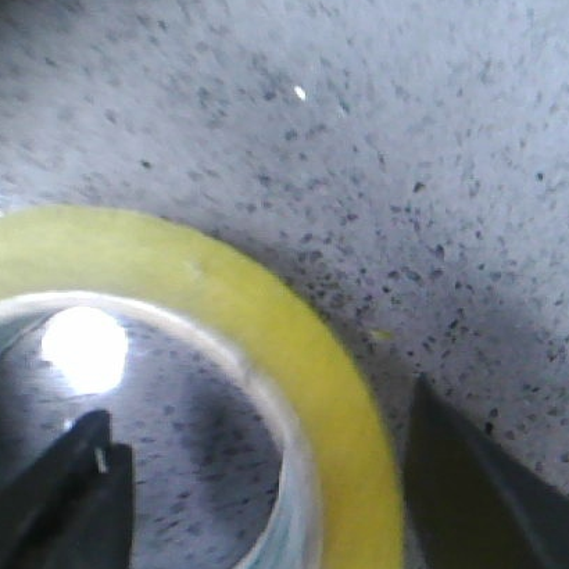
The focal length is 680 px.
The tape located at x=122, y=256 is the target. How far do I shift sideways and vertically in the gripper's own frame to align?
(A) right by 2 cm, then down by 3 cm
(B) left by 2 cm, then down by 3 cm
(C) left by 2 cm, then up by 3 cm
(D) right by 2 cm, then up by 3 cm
(C)
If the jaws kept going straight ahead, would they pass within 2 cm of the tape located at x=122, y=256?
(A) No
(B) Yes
(A)
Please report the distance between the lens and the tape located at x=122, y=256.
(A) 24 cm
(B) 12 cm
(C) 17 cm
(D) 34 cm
(B)
